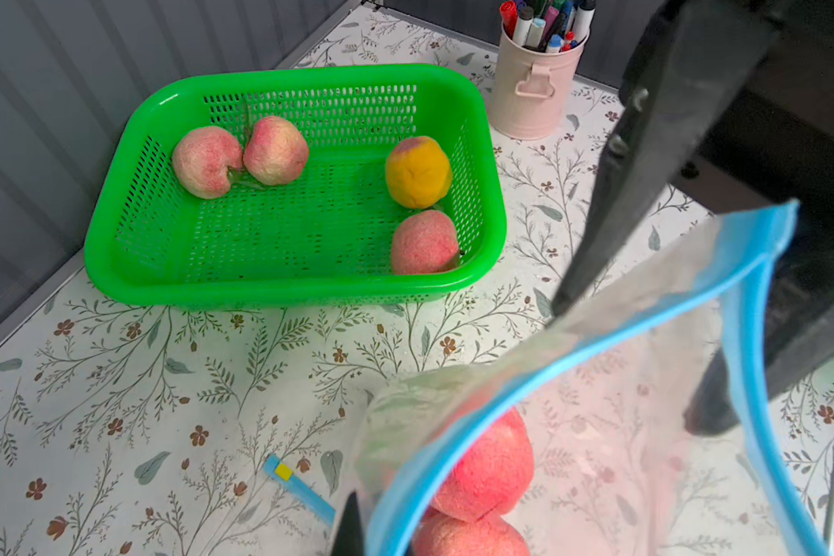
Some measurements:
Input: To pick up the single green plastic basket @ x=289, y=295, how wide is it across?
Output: 37.2 cm
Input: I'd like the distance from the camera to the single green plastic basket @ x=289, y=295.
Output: 37.3 cm
